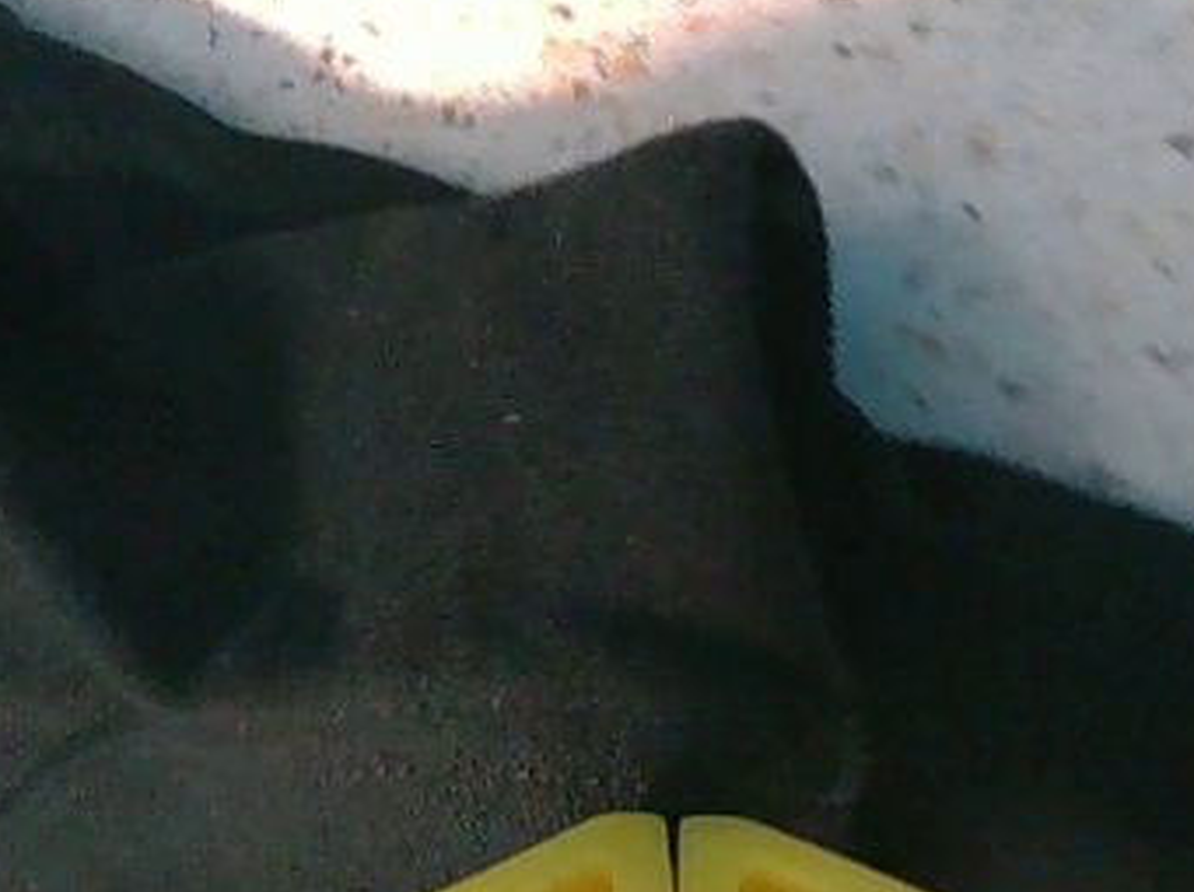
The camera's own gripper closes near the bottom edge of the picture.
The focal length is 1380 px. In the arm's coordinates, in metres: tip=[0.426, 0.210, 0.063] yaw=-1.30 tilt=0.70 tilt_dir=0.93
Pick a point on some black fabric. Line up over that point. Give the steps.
Black fabric: pixel (446, 470)
Spot straight below the gripper: (810, 816)
Gap right in the image ~ -0.040 m
Gap up in the image ~ 0.029 m
Image right, in the arm's axes = (cos(yaw), sin(yaw)) = (cos(-1.30), sin(-1.30)) = (0.267, -0.964)
Image up, in the arm's axes = (-sin(yaw), cos(yaw)) = (0.964, 0.267)
Move = gap right * image right + gap up * image up = -0.040 * (0.267, -0.964) + 0.029 * (0.964, 0.267) = (0.017, 0.046) m
Goal = tip + move = (0.426, 0.210) + (0.017, 0.046) = (0.443, 0.256) m
Distance to move = sqrt(0.017**2 + 0.046**2) = 0.049 m
Lined up before the move (within 0.02 m)? 0.049 >= 0.02, so no
